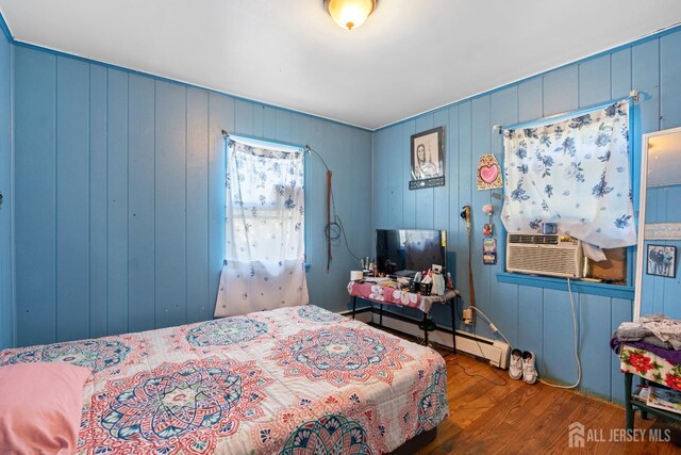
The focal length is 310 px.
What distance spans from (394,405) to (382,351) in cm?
36

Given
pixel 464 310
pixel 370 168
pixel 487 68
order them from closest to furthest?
pixel 487 68 → pixel 464 310 → pixel 370 168

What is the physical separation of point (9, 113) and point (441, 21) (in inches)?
114

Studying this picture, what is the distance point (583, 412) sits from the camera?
214cm

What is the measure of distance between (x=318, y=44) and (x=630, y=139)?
2.23m

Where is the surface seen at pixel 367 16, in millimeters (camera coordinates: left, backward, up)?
(-157, -1815, 1218)

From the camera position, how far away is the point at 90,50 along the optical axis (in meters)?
2.29

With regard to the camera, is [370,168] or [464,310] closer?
[464,310]

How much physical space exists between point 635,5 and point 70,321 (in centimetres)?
423

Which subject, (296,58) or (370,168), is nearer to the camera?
(296,58)

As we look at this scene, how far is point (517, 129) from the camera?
8.89 ft

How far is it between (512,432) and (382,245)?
6.73 feet

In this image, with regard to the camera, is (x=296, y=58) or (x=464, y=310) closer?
(x=296, y=58)

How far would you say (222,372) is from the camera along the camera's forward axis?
162 centimetres

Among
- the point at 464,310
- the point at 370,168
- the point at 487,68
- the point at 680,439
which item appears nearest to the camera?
the point at 680,439

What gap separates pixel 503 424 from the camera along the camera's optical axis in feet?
6.63

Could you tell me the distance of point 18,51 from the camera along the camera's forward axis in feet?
7.19

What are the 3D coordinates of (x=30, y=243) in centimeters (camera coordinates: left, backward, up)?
(220, -223, -11)

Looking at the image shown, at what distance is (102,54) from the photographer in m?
2.34

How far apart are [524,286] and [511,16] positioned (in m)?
2.02

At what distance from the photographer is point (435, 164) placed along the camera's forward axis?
3385mm

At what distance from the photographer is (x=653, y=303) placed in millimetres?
1989

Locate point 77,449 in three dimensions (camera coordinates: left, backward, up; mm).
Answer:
(890, -1062, -748)
